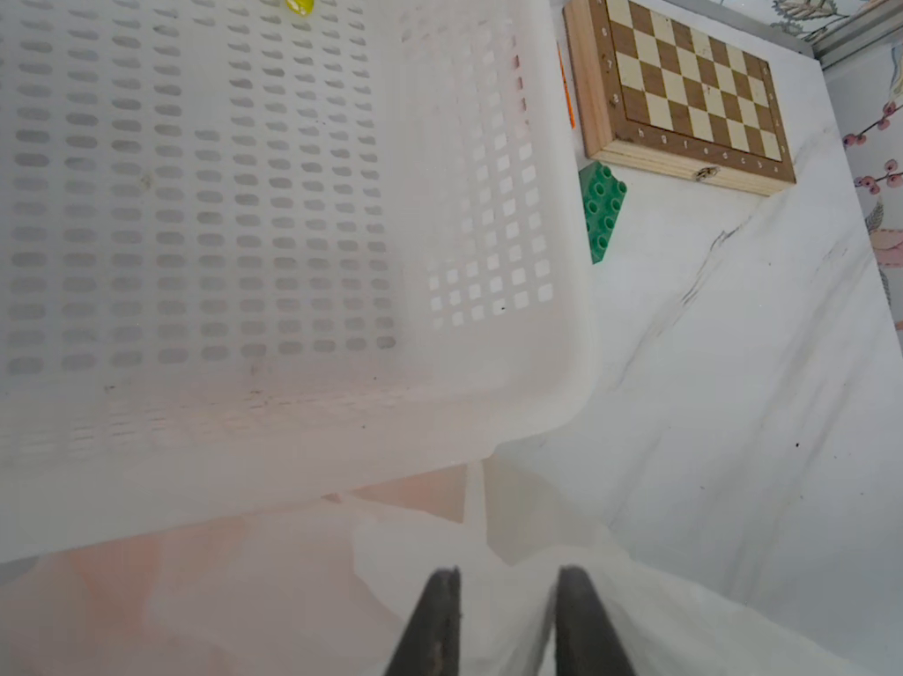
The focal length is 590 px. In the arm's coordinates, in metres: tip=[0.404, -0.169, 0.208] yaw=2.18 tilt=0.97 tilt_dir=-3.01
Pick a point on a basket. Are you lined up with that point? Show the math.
Basket: pixel (127, 252)
Going straight down, the gripper lands at: (239, 548)
Gap right in the image ≈ -0.060 m
Gap up in the image ≈ 0.108 m
Image right, in the arm's axes = (cos(yaw), sin(yaw)) = (cos(2.18), sin(2.18)) = (-0.572, 0.820)
Image up, in the arm's axes = (-sin(yaw), cos(yaw)) = (-0.820, -0.572)
Move = gap right × image right + gap up × image up = -0.060 × (-0.572, 0.820) + 0.108 × (-0.820, -0.572) = (-0.054, -0.111) m
New position = tip + move = (0.404, -0.169) + (-0.054, -0.111) = (0.350, -0.280) m
Length of the move = √((-0.054)² + (-0.111)²) = 0.123 m
Lined up (within 0.02 m)? 0.123 ≥ 0.02, so no
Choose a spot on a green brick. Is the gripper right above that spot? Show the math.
Green brick: pixel (603, 189)
Going straight down, the gripper lands at: (239, 548)
Gap right in the image ≈ 0.197 m
Gap up in the image ≈ 0.202 m
Image right, in the arm's axes = (cos(yaw), sin(yaw)) = (cos(2.18), sin(2.18)) = (-0.572, 0.820)
Image up, in the arm's axes = (-sin(yaw), cos(yaw)) = (-0.820, -0.572)
Move = gap right × image right + gap up × image up = 0.197 × (-0.572, 0.820) + 0.202 × (-0.820, -0.572) = (-0.278, 0.046) m
New position = tip + move = (0.404, -0.169) + (-0.278, 0.046) = (0.126, -0.123) m
Length of the move = √((-0.278)² + 0.046²) = 0.282 m
Lined up (within 0.02 m)? 0.282 ≥ 0.02, so no
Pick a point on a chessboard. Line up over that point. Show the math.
Chessboard: pixel (673, 94)
Going straight down, the gripper lands at: (239, 548)
Gap right in the image ≈ 0.270 m
Gap up in the image ≈ 0.298 m
Image right, in the arm's axes = (cos(yaw), sin(yaw)) = (cos(2.18), sin(2.18)) = (-0.572, 0.820)
Image up, in the arm's axes = (-sin(yaw), cos(yaw)) = (-0.820, -0.572)
Move = gap right × image right + gap up × image up = 0.270 × (-0.572, 0.820) + 0.298 × (-0.820, -0.572) = (-0.399, 0.051) m
New position = tip + move = (0.404, -0.169) + (-0.399, 0.051) = (0.005, -0.118) m
Length of the move = √((-0.399)² + 0.051²) = 0.402 m
Lined up before the move (within 0.02 m)? 0.402 ≥ 0.02, so no
